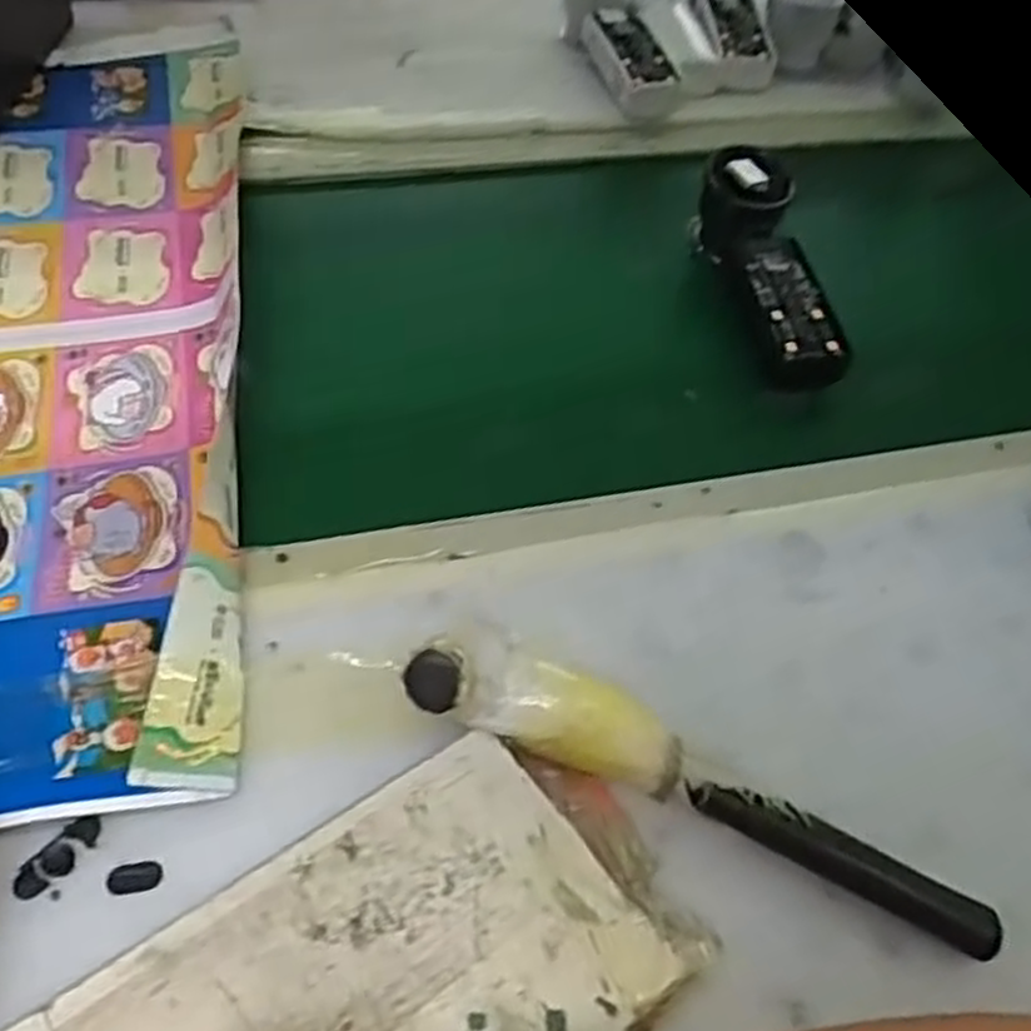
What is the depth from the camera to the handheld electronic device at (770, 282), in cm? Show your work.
Opposite edges: (720, 149), (802, 390)
Actual span across the line of sight ≈ 14.6 cm
Span in pixels = sqrt((802 - 720)^2 + (390 - 149)^2) = 255 px
Focal length ≈ 960 px
Depth = focal length * actual span / span in pixels = 960 * 14.6 / 255 = 55.0 cm
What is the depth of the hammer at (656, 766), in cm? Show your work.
Opposite edges: (414, 652), (1000, 920)
Actual span across the line of sight ≈ 22.8 cm
Span in pixels = sqrt((1000 - 414)^2 + (920 - 652)^2) = 644 px
Depth = focal length * actual span / span in pixels = 960 * 22.8 / 644 = 34.0 cm
